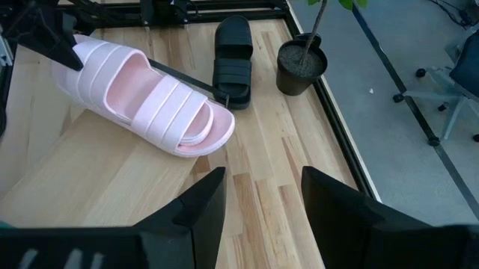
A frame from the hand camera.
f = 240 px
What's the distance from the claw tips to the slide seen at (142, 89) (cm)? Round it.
30 cm.
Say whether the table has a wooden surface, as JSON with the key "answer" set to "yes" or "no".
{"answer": "yes"}
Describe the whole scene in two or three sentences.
A pink slide sandal is held by a dark gripper above a light wooden table, with a black sandal and a small potted plant resting further back. Two dark gripper fingers reach in from the bottom of the view. Beyond the table is a grey floor with part of a wheeled office chair.
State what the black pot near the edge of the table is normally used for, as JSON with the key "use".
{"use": "holding soil and growing a plant"}
